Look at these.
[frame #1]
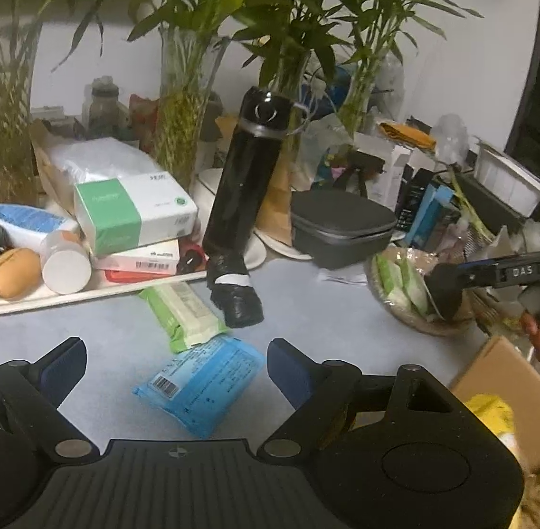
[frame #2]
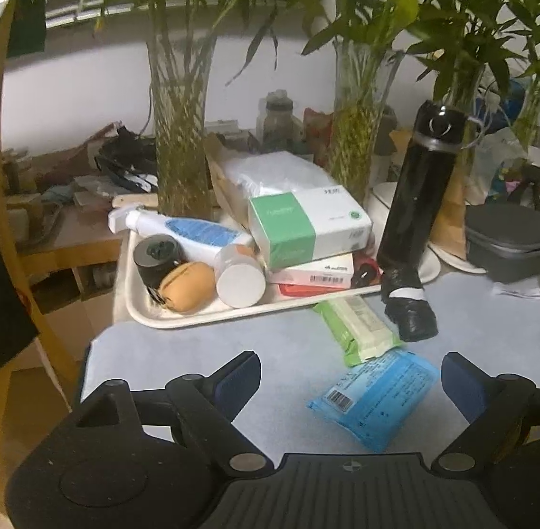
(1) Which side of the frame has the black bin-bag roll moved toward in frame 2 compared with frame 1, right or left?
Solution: Right
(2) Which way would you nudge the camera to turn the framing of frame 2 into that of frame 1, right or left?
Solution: Right
